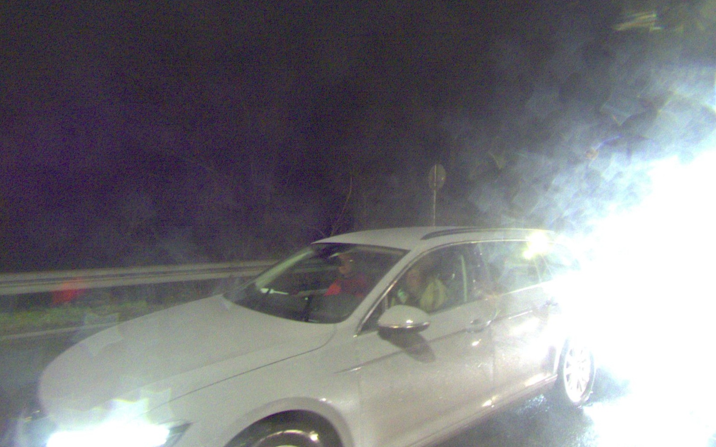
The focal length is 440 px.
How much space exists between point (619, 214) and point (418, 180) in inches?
583

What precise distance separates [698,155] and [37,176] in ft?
255

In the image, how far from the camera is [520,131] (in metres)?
26.0

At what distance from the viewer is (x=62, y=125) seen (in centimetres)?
1315

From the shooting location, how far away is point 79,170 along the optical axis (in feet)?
48.7

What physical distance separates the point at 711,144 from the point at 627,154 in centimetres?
1072

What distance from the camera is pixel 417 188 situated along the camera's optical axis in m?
23.7

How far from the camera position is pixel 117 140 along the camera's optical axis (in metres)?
14.9

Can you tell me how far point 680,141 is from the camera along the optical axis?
119 feet

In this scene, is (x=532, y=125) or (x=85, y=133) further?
(x=532, y=125)

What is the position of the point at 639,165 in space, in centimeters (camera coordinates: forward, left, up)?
(2870, -1865, 371)

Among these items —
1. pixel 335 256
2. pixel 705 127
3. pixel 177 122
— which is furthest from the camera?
pixel 705 127

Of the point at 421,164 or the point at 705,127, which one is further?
the point at 705,127

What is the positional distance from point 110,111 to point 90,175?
11.8 ft

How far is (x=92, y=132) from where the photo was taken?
14.2m

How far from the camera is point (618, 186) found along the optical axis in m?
29.6

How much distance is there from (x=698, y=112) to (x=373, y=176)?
41.6m

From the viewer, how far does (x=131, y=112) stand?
1395cm

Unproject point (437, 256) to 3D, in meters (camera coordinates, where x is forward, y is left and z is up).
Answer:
(3.12, -0.57, -0.23)

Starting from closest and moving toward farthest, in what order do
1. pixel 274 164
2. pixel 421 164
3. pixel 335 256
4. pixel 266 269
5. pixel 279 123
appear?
1. pixel 335 256
2. pixel 266 269
3. pixel 279 123
4. pixel 274 164
5. pixel 421 164

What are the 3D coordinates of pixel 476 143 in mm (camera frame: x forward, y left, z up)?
(23092, -6257, 4087)

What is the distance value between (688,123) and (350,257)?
145ft

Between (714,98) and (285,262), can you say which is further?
(714,98)
